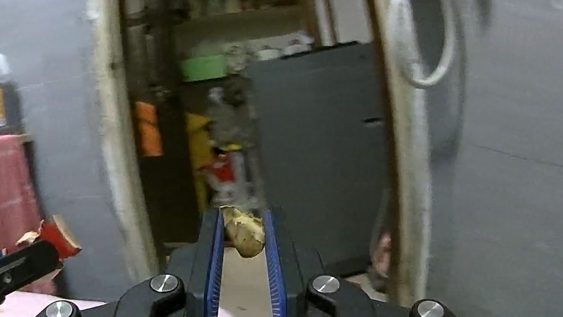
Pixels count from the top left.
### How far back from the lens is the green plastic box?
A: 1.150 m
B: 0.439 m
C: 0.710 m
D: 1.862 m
D

